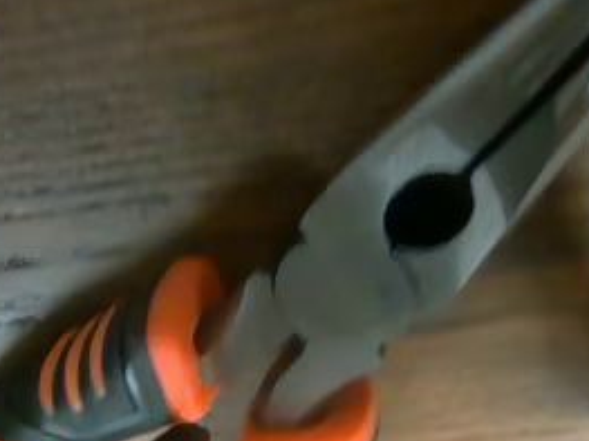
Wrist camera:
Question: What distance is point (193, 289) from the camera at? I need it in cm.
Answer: About 9.4 centimeters.

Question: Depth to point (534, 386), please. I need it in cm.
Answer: 10.0 centimeters, roughly.

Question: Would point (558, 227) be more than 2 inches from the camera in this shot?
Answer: yep

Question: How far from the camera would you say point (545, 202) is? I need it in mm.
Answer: 86 millimeters from the camera.

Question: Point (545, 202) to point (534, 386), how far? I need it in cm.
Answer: Best guess: 3.0 centimeters.

